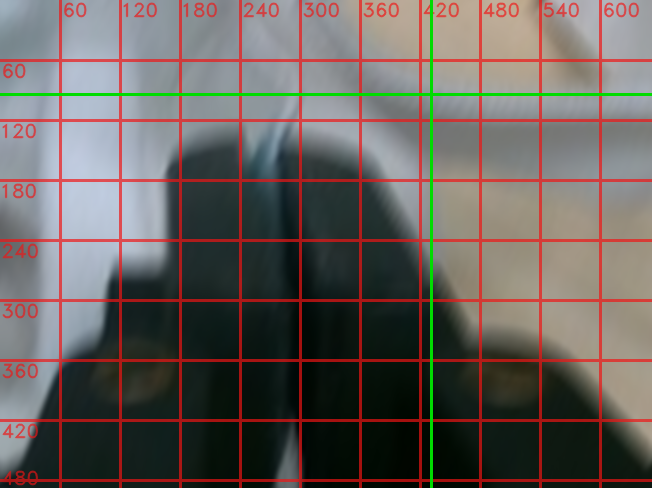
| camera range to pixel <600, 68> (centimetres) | 22.0 |
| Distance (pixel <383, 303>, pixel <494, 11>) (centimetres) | 15.3 |
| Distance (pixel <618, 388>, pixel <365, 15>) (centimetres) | 9.1 |
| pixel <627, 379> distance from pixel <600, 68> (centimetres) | 6.7 |
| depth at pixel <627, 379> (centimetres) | 19.9 |
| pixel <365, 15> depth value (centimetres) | 21.0 |
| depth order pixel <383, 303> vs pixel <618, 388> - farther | pixel <618, 388> |
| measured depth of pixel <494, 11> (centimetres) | 21.8 |
